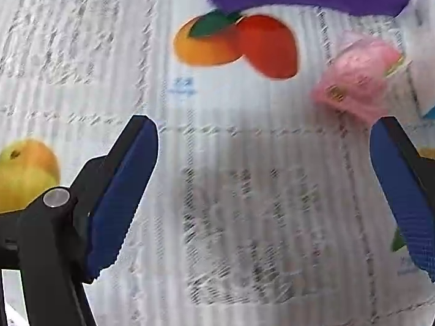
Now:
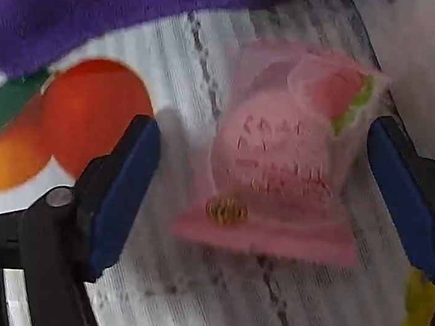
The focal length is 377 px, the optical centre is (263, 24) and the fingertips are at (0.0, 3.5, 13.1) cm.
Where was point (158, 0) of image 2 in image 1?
out of view
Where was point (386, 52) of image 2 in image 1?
[412, 48]
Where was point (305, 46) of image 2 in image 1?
[373, 38]
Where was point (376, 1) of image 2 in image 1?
[412, 24]
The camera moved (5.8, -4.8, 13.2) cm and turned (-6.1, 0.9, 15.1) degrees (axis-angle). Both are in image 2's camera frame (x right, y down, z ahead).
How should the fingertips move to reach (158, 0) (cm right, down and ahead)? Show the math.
Same point in image 1: out of view, so can't triangulate
Depth by eye ≈ 13.6 cm
Right of the camera = (x - centre x) · depth / focal length = (158 - 263) · 13.6 / 377 = -3.8 cm
Down from the camera = (y - centre y) · depth / focal length = (0 - 24) · 13.6 / 377 = -0.9 cm
From the fingertips = (right, down, depth) - fingertips = (-3.8, -0.9, 13.6) - (0.0, 3.5, 13.1) = (-3.8, -4.4, 0.5) cm
Between the fingers? no
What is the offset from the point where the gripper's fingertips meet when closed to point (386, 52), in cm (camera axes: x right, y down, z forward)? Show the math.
Same point in image 1: (412, 48)
Lens distortion: small
Corrected for the turn = (412, 48) rotated by (6.1, -0.9, -15.1) degrees = (402, -31)
Parallax in y = -31 - 52 = -83 px
Pixels from centre = -31 - 24 = -55 px
Depth = (focal length · move down - pixels from centre · move ahead) / parallax = (377 · (-4.8) - (-55) · 13.2) / (-83) = (-1809.6 - (-726)) / (-83) = -1083.6 / (-83) = 13.1 cm
Right of the camera ≈ 4.4 cm
Down from the camera ≈ 1.0 cm
From the fingertips = (right, down, depth) - fingertips = (4.4, 1.0, 13.1) - (0.0, 3.5, 13.1) = (4.4, -2.5, 0.0) cm
Between the fingers? no
